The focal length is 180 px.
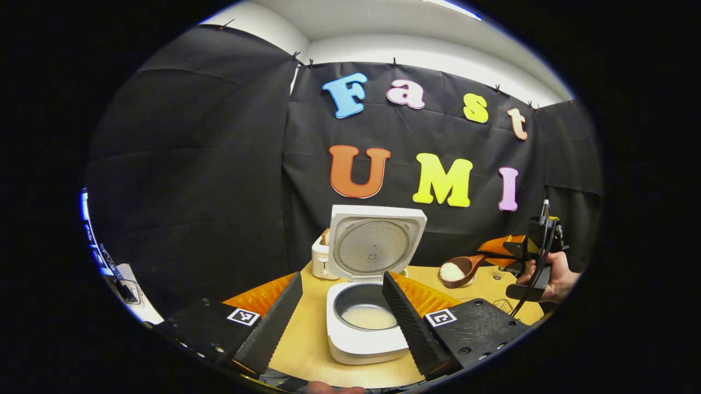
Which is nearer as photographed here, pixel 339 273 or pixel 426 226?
pixel 339 273

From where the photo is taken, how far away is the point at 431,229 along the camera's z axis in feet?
2.707

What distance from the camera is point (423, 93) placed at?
2.460 feet

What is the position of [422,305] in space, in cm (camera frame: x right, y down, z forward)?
(4.6, 7.6, 8.4)

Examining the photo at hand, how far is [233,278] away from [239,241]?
0.746 feet

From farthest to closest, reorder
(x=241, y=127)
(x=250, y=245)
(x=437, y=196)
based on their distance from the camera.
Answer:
(x=437, y=196) > (x=250, y=245) > (x=241, y=127)

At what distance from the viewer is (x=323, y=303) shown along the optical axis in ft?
1.560

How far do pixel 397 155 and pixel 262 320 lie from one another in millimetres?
886

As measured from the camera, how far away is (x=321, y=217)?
0.895 meters

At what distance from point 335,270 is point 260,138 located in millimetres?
711

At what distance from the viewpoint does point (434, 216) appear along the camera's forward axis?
32.53 inches

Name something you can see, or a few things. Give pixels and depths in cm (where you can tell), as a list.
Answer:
- rice-filled wooden spoon (459, 268)
- open rice cooker (367, 323): 34.9 cm

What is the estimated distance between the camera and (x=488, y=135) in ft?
2.341

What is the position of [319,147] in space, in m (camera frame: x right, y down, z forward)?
(-0.158, -0.303, 0.856)

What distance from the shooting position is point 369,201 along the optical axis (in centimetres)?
87.4

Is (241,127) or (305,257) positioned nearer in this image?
(241,127)

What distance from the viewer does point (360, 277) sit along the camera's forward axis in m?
0.436

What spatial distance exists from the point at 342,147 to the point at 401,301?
84.7 centimetres
